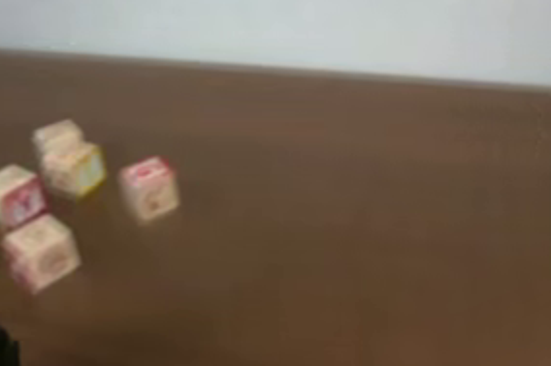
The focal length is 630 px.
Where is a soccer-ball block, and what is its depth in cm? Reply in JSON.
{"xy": [41, 250], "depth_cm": 38.5}
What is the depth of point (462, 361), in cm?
33.7
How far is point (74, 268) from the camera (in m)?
0.410
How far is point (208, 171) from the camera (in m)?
0.508
